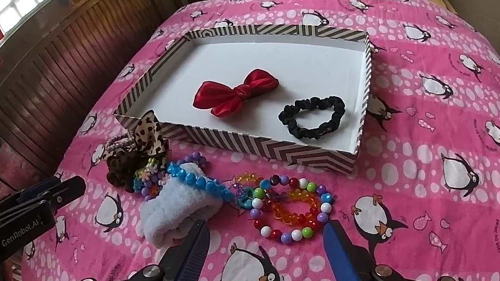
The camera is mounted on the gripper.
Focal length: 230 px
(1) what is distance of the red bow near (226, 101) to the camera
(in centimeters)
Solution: roughly 26.9cm
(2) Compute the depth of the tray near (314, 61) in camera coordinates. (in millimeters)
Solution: roughly 314mm
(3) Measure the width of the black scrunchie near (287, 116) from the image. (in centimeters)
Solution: roughly 6.8cm
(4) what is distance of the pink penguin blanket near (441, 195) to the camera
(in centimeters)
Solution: roughly 18.2cm
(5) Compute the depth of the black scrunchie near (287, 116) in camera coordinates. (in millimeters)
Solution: roughly 255mm
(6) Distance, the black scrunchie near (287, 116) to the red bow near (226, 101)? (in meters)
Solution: roughly 0.075m
